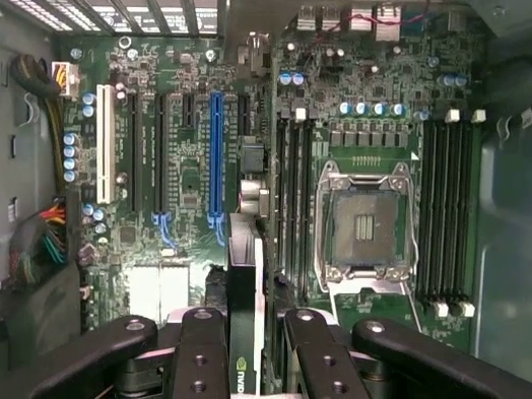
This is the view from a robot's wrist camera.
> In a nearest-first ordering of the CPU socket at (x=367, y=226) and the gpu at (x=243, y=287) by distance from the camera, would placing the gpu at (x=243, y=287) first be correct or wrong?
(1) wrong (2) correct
(2) correct
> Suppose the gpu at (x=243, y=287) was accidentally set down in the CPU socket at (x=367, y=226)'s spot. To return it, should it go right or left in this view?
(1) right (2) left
(2) left
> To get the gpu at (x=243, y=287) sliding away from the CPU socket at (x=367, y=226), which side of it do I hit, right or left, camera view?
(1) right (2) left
(1) right
